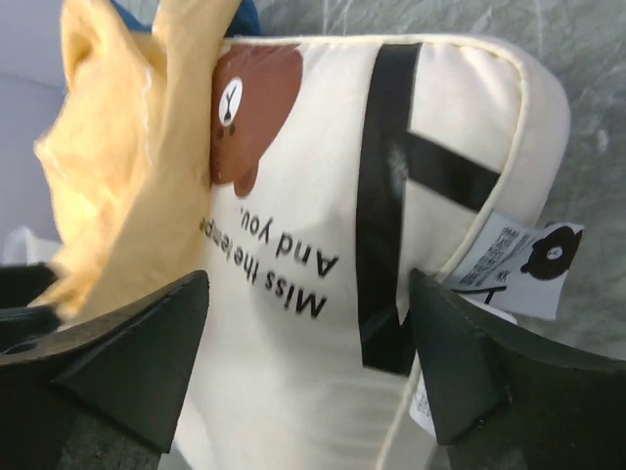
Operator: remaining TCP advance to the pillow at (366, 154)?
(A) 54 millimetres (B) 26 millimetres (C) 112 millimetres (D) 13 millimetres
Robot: B
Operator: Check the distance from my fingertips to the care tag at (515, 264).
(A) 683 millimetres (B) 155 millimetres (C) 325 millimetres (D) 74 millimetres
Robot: D
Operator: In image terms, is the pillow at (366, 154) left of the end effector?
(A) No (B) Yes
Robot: A
